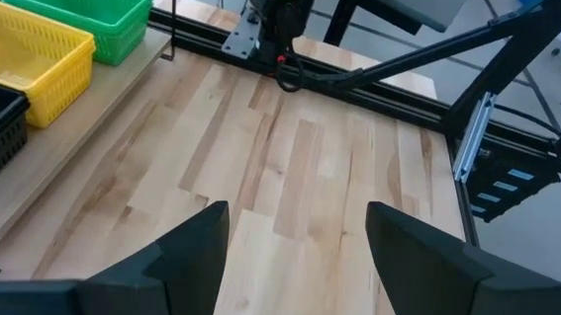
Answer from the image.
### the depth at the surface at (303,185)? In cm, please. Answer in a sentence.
The distance from the camera to the surface at (303,185) is 46.6cm.

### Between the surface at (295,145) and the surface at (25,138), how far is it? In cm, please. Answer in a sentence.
As the crow flies, the surface at (25,138) to the surface at (295,145) is 34.7cm.

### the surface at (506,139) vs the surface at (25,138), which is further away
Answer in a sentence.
From the camera's viewpoint, the farther of the surface at (506,139) and the surface at (25,138) is the surface at (506,139).

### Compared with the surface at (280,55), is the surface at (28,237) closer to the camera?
yep

